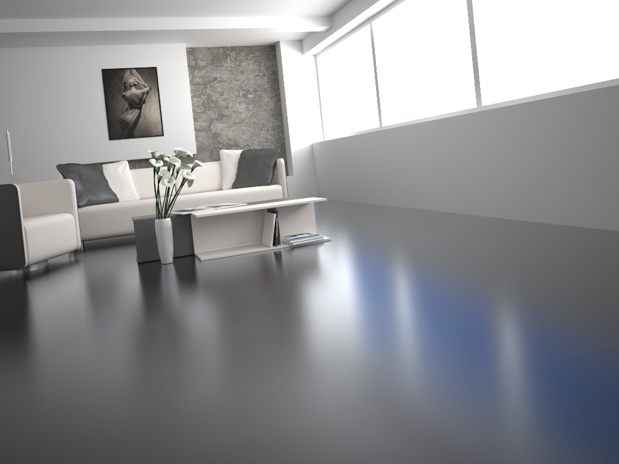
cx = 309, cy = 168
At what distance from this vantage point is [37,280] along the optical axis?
355 centimetres

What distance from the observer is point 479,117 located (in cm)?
436

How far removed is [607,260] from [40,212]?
4154mm

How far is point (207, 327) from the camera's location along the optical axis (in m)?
2.09

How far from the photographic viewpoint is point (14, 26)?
5922 millimetres

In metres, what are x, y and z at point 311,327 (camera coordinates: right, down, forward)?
(0.01, 0.59, 1.96)

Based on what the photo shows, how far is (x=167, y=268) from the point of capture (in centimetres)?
348

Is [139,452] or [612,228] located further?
[612,228]

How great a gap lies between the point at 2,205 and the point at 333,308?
2.77 meters

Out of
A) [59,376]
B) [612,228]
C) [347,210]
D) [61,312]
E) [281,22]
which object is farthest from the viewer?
[281,22]

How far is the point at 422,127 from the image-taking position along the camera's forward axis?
5.22 m

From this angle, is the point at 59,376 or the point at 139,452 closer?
the point at 139,452

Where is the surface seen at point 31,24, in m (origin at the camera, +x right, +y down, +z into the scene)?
(-3.12, -1.61, 5.98)

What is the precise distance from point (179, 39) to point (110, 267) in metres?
4.59

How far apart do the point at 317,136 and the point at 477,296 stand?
21.0 feet

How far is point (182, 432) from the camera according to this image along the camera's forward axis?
1.27 metres

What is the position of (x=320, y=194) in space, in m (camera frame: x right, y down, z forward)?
(0.17, 0.40, 8.25)

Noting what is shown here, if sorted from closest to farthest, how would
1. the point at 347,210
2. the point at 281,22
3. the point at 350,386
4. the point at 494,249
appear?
the point at 350,386 → the point at 494,249 → the point at 347,210 → the point at 281,22

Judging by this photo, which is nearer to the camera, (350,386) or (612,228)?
(350,386)

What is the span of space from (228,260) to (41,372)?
6.01ft

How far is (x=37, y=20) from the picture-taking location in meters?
6.00

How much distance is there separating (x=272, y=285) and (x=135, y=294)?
0.74 meters

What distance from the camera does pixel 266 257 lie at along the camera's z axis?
3.54m
